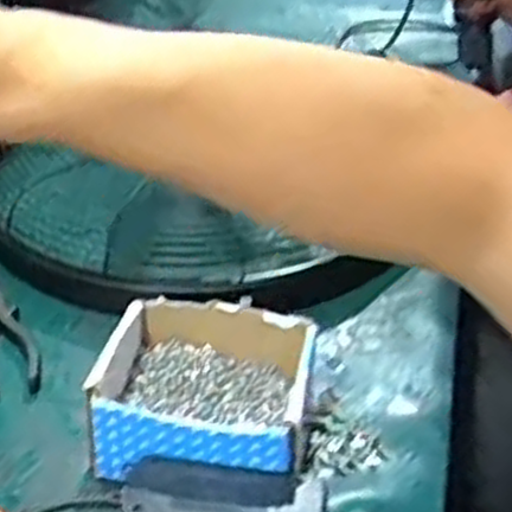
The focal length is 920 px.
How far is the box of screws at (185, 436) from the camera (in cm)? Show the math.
Edges: (83, 385), (309, 385)
Physical size ≈ 15.1 cm
Size in pixels = 309 - 83 = 226 px
Depth = focal length · physical size / size in pixels = 920 · 15.1 / 226 = 61.5 cm
